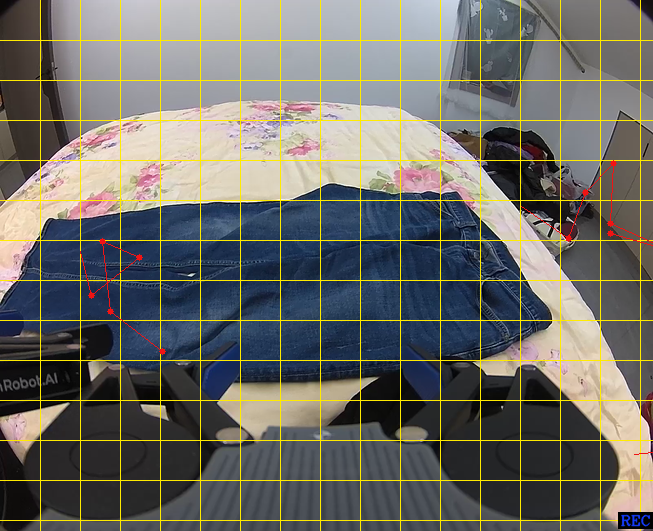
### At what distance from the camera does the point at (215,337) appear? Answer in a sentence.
The depth of the point at (215,337) is 38.1 centimeters.

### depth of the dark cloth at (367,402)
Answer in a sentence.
From the lens, the dark cloth at (367,402) is about 32.6 centimeters away.

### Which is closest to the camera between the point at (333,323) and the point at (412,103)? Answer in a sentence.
In the depth comparison of the point at (333,323) and the point at (412,103), the closer one is the point at (333,323).

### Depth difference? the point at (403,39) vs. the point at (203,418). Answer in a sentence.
The difference in camera distance, the point at (403,39) minus the point at (203,418), is 177.2 centimeters.

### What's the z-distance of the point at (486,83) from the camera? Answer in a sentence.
The point at (486,83) lies at roughly 211.0 centimeters from the camera.

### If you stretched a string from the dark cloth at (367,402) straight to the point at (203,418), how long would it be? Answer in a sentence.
A string stretched from the dark cloth at (367,402) to the point at (203,418) would measure 29.6 centimeters.

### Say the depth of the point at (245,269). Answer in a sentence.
The photo places the point at (245,269) at a depth of 44.6 centimeters.

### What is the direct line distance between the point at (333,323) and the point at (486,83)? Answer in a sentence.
The distance of the point at (333,323) from the point at (486,83) is about 290.7 centimeters.

